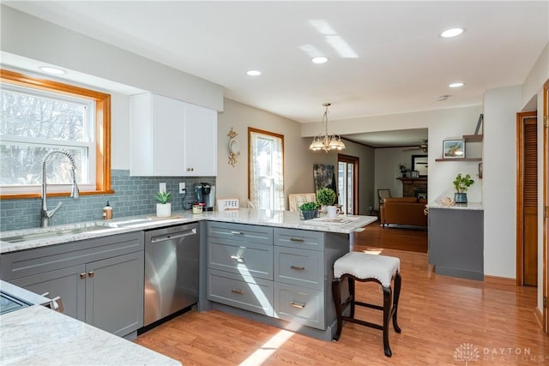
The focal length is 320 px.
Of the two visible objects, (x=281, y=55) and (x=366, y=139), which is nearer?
(x=281, y=55)

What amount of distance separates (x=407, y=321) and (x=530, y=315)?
4.11ft

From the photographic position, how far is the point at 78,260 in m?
2.17

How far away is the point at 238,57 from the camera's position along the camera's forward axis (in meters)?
2.98

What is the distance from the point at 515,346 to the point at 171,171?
11.1ft

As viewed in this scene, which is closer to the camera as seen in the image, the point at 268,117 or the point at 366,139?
the point at 268,117

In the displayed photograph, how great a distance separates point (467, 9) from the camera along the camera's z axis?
212 centimetres

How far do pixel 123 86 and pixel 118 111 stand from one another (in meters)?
0.32

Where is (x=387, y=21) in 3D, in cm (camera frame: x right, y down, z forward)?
(81, -116, 227)

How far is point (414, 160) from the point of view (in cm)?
1088

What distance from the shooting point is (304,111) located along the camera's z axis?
532 centimetres

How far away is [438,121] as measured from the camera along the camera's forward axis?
5.15 m

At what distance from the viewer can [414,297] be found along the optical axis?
3.56m

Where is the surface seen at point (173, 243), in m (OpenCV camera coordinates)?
(-0.92, 0.56, 2.89)

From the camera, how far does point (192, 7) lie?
2.10 metres

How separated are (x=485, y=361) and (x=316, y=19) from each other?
109 inches

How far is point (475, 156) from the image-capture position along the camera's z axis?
16.0ft

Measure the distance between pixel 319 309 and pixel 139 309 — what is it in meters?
1.48

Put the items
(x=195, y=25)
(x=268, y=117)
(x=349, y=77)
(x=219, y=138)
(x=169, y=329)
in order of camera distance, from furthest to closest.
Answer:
(x=268, y=117), (x=219, y=138), (x=349, y=77), (x=169, y=329), (x=195, y=25)

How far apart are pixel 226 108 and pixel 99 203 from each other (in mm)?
2232

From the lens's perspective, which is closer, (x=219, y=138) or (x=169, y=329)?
(x=169, y=329)

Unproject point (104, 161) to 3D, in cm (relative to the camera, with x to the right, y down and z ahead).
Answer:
(-161, -20, 299)

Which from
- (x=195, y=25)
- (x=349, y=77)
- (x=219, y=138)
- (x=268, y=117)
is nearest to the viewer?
(x=195, y=25)
